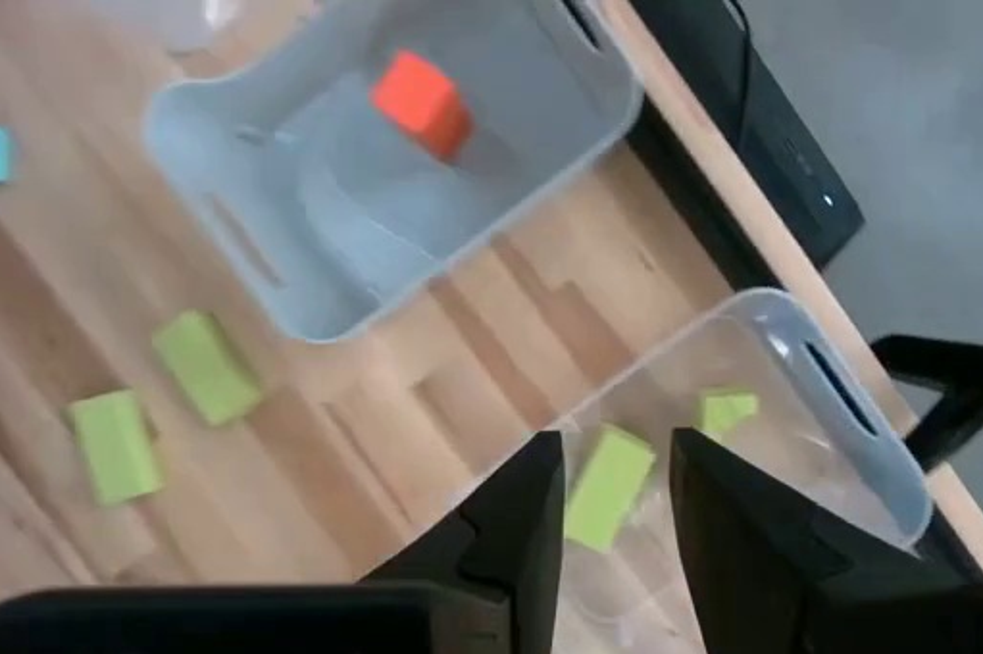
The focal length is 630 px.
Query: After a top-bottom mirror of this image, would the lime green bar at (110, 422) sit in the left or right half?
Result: Left
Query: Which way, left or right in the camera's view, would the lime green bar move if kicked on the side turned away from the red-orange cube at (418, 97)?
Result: Right
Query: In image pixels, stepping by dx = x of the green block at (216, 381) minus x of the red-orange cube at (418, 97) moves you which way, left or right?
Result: Left
